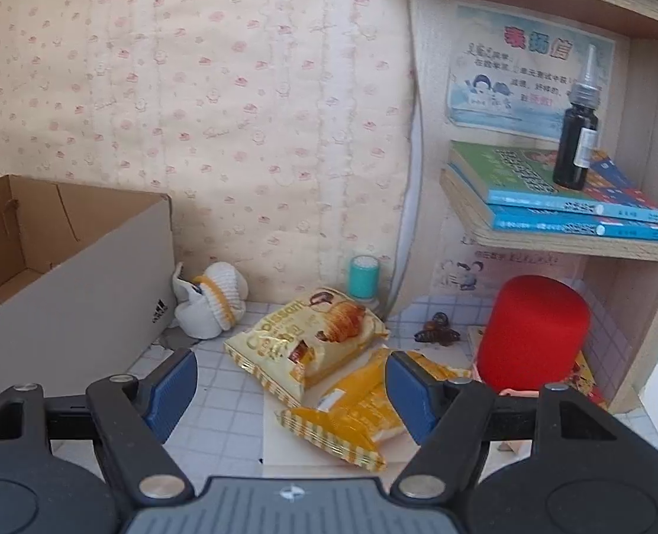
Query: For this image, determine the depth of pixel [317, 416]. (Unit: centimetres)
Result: Close to 25.4 centimetres.
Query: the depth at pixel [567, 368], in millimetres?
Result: 283 millimetres or so.
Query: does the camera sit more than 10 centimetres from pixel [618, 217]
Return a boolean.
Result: true
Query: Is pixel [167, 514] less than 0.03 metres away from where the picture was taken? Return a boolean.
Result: false
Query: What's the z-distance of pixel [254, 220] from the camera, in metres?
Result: The camera is 0.388 metres from pixel [254, 220].
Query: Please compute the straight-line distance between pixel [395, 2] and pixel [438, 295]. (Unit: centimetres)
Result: Roughly 24.7 centimetres in a straight line.
